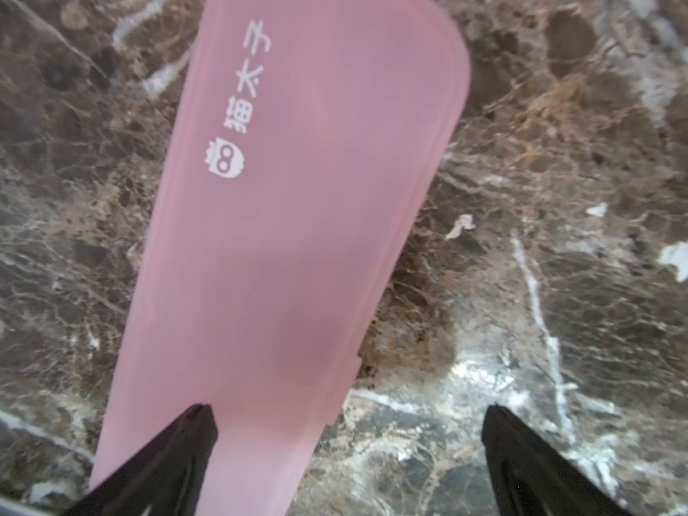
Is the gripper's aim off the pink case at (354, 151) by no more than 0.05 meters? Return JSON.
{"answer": false}
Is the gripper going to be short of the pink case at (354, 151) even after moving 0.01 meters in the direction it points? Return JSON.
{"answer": true}
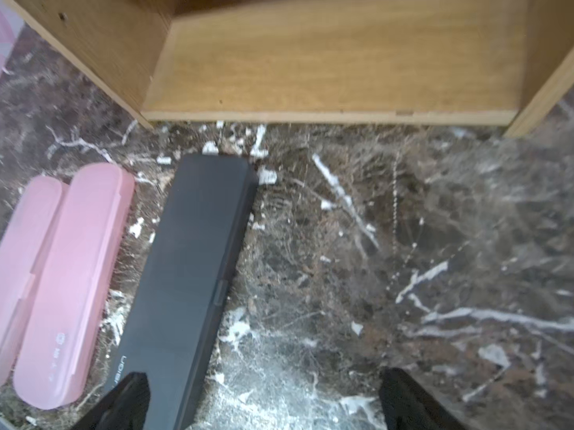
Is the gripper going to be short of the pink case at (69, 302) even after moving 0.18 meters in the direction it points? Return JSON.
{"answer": false}
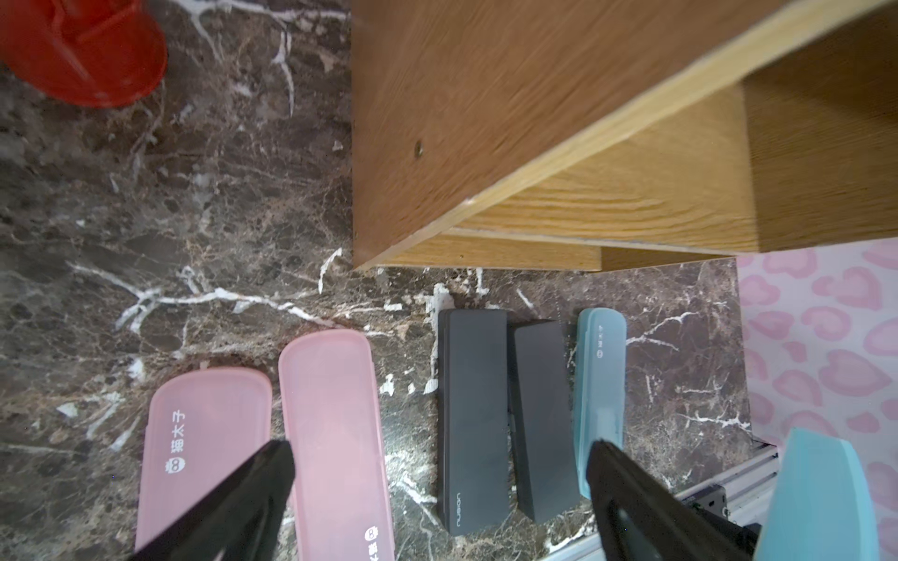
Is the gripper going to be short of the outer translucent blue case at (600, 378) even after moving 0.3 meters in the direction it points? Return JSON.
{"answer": false}
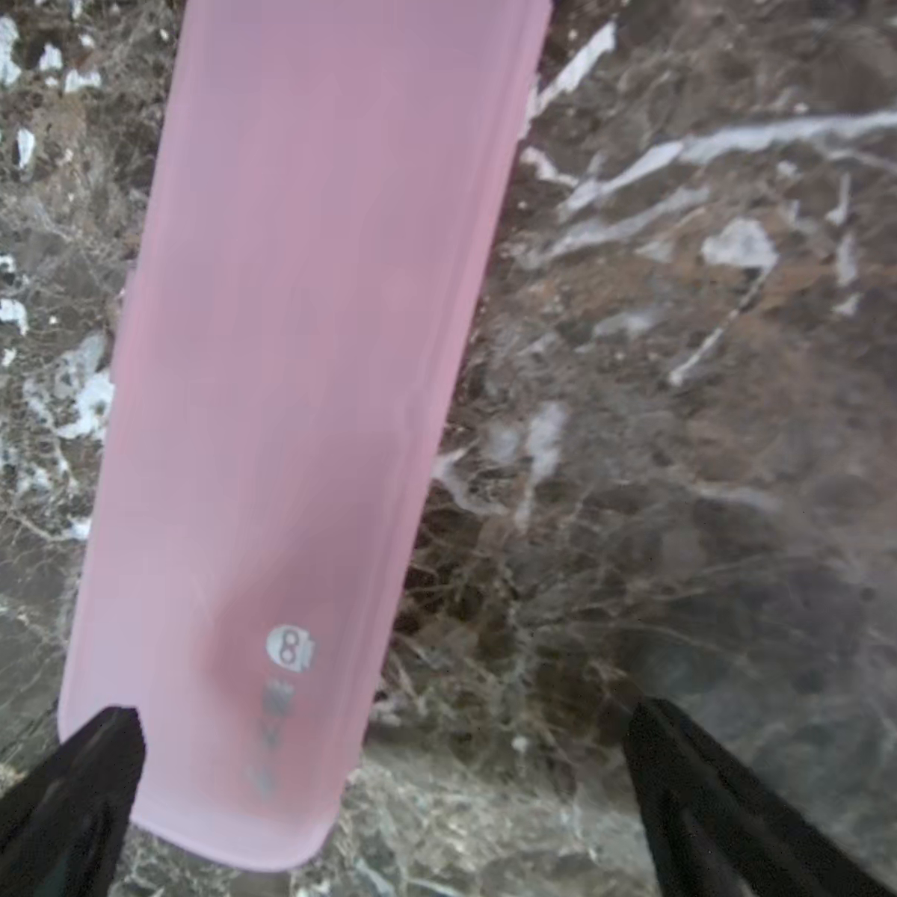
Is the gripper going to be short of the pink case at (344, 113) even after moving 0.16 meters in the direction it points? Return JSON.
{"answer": false}
